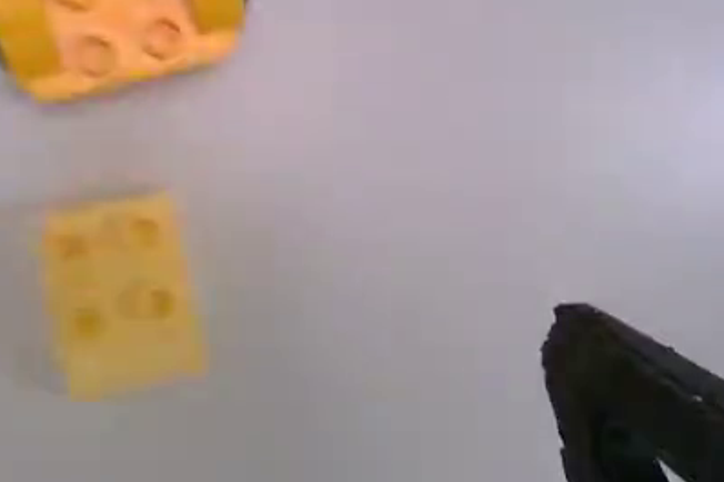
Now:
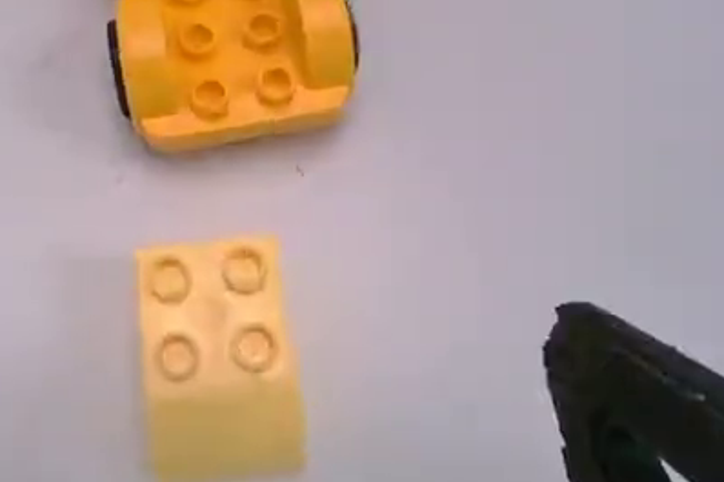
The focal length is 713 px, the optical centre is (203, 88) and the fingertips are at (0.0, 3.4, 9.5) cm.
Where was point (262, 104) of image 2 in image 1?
[150, 57]
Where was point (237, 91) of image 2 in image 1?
[123, 45]
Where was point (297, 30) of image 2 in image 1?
out of view
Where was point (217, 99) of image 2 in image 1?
[102, 55]
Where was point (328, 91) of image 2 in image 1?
[217, 37]
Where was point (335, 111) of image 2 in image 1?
[224, 55]
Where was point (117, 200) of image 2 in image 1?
[4, 148]
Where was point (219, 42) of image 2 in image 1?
out of view
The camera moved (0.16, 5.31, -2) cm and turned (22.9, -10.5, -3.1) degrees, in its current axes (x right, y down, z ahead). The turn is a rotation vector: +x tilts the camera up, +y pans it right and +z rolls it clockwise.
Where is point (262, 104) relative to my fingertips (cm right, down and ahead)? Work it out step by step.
In image 1: (150, 57)
Lens distortion: small
Corrected for the turn = (150, 57) rotated by (-22.9, 10.5, 3.1) degrees = (277, 355)
Disparity in y = 355 - 104 = 251 px
Pixels from centre = 355 - 88 = 267 px
Depth = (focal length · move down - pixels from centre · move ahead) / disparity = (713 · 5.31 - 267 · (-2)) / 251 = (3786.03 - (-534)) / 251 = 4320.03 / 251 = 17.2 cm
Right of the camera = (x - centre x) · depth / focal length = (262 - 203) · 17.2 / 713 = 1.4 cm
Down from the camera = (y - centre y) · depth / focal length = (104 - 88) · 17.2 / 713 = 0.4 cm
From the fingertips = (right, down, depth) - fingertips = (1.4, 0.4, 17.2) - (0.0, 3.4, 9.5) = (1.4, -3.0, 7.7) cm
Is that point where the fingertips would close? no
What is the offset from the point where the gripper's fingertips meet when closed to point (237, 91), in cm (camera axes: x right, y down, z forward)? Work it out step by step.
In image 1: (123, 45)
Lens distortion: small
Corrected for the turn = (123, 45) rotated by (-22.9, 10.5, 3.1) degrees = (249, 339)
Disparity in y = 339 - 91 = 248 px
Pixels from centre = 339 - 88 = 251 px
Depth = (focal length · move down - pixels from centre · move ahead) / disparity = (713 · 5.31 - 251 · (-2)) / 248 = (3786.03 - (-502)) / 248 = 4288.03 / 248 = 17.3 cm
Right of the camera = (x - centre x) · depth / focal length = (237 - 203) · 17.3 / 713 = 0.8 cm
Down from the camera = (y - centre y) · depth / focal length = (91 - 88) · 17.3 / 713 = 0.1 cm
From the fingertips = (right, down, depth) - fingertips = (0.8, 0.1, 17.3) - (0.0, 3.4, 9.5) = (0.8, -3.3, 7.8) cm
Is that point where the fingertips would close? no
